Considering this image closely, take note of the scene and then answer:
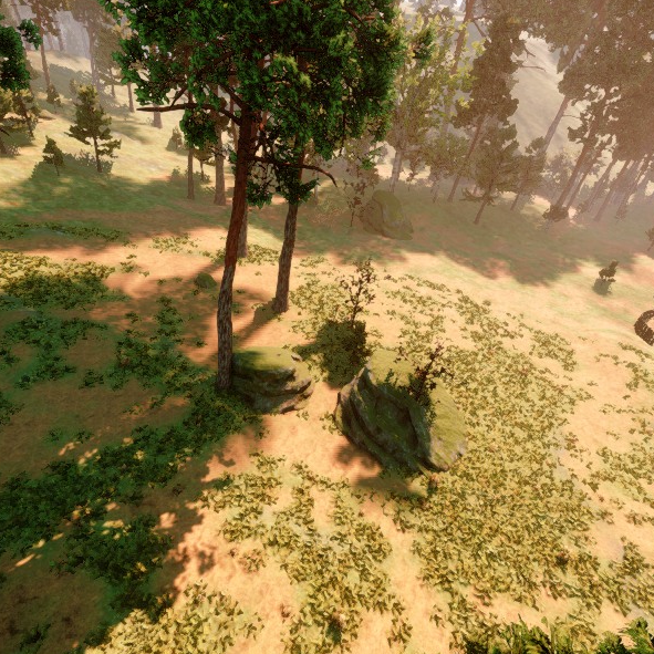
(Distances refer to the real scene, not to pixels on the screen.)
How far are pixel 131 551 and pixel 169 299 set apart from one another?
18.2 m

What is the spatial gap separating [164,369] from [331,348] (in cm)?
1113

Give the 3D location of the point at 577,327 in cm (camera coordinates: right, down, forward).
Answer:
(2458, -1, 3431)

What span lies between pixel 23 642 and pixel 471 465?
62.7ft

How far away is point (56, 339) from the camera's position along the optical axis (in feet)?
68.2

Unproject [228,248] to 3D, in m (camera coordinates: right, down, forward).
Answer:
(-4.77, -3.82, 17.33)

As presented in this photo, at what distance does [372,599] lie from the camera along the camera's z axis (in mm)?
13331

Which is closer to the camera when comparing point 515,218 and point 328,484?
point 328,484

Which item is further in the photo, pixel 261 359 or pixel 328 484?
pixel 261 359

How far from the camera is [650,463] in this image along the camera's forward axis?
20.6 meters

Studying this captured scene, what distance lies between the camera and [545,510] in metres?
17.7

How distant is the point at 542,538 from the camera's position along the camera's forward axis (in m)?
16.4

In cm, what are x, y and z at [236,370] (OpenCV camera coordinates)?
(-523, 250, 2060)

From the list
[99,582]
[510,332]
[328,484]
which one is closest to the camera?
[99,582]

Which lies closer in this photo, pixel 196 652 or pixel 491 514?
pixel 196 652

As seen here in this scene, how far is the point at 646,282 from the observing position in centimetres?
4798

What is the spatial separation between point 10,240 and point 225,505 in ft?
92.5

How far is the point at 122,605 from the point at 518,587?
15.0 m

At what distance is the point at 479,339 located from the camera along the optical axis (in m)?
30.0

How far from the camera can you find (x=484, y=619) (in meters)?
13.4

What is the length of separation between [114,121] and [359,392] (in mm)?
68355

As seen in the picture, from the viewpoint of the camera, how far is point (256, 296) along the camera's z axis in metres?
30.4

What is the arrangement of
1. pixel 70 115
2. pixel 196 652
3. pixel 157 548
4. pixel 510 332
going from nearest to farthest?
pixel 196 652 < pixel 157 548 < pixel 510 332 < pixel 70 115
